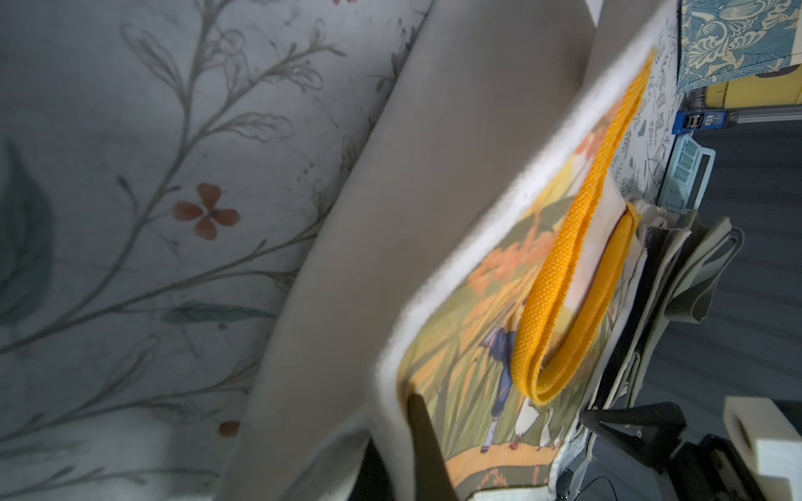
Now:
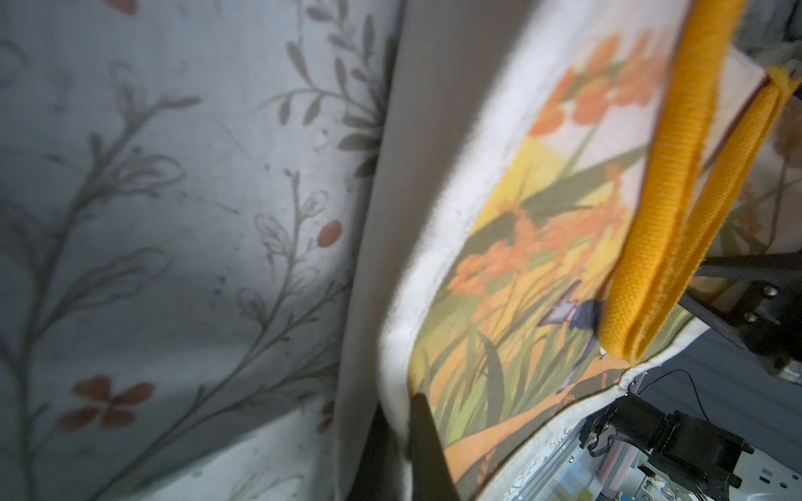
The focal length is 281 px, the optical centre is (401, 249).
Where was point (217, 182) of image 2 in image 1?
[335, 101]
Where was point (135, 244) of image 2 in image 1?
[282, 111]
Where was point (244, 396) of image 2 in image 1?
[284, 269]
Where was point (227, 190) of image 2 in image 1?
[337, 109]
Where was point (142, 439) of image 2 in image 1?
[210, 259]
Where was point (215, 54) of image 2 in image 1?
[360, 39]
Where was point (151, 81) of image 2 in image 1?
[330, 34]
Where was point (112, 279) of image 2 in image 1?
[260, 124]
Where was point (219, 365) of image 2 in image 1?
[282, 229]
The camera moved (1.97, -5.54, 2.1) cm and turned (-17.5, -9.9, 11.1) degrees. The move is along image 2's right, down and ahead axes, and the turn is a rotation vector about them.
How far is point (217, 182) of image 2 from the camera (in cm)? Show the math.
Same point in image 1: (335, 101)
Lens distortion: small, but non-square pixels can throw off triangulation
Estimated depth ≈ 5.8 cm
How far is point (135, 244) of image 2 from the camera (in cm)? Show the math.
Same point in image 1: (282, 111)
Lens distortion: small
Corrected for the turn = (282, 111) rotated by (17.5, 9.9, -11.1) degrees = (282, 25)
Shift in y = 25 − 244 = -219 px
Pixels from centre = 25 − 249 = -224 px
Depth = (focal length × move down − pixels from centre × move ahead) / shift = (281 × (-5.54) − (-224) × 2.1) / (-219) = (-1556.74 − (-470.4)) / (-219) = -1086.34 / (-219) = 5.0 cm
